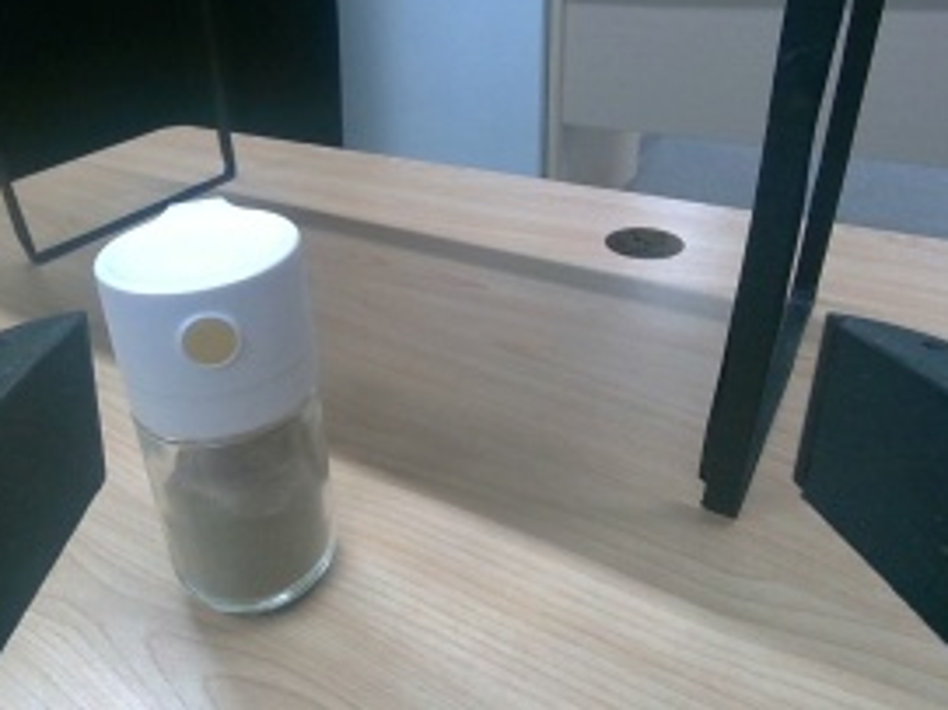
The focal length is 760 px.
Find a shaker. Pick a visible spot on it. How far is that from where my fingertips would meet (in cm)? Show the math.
Where the fingertips would meet: at (441, 334), depth ~ 11.2 cm
Shaker: at (218, 403), depth ~ 28.1 cm
Ahead = object depth - fingertip depth = 28.1 - 11.2 = 16.9 cm
Right of the fingertips ~ -6.9 cm
Down from the fingertips ~ 3.6 cm
Straight-line distance = sqrt(ahead**2 + right**2 + down**2) = sqrt(16.9**2 + (-6.9)**2 + 3.6**2) = 18.6 cm
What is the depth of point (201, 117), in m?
1.596
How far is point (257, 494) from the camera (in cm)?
30.3
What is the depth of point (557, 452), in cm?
41.8
